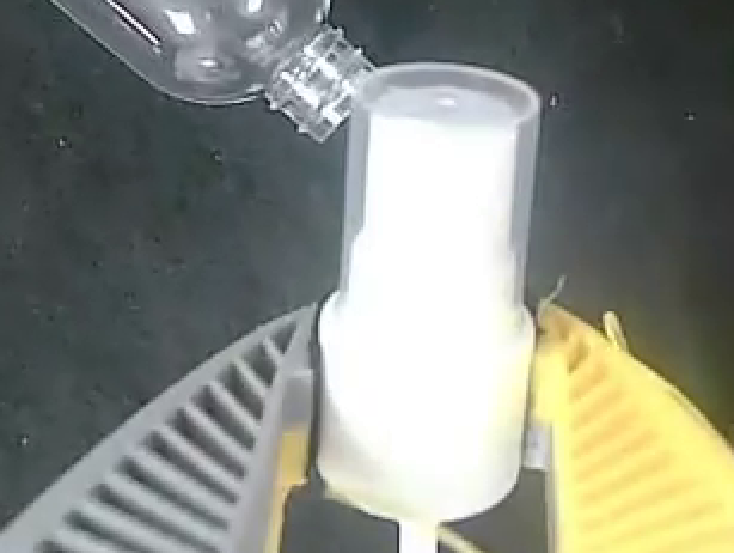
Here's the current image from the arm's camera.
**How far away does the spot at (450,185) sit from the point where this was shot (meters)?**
~0.111 m

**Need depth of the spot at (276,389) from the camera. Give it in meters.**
~0.116 m

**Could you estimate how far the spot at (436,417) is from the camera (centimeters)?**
~12.1 cm

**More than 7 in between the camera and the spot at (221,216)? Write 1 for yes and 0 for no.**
1

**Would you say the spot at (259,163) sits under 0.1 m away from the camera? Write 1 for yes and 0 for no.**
0

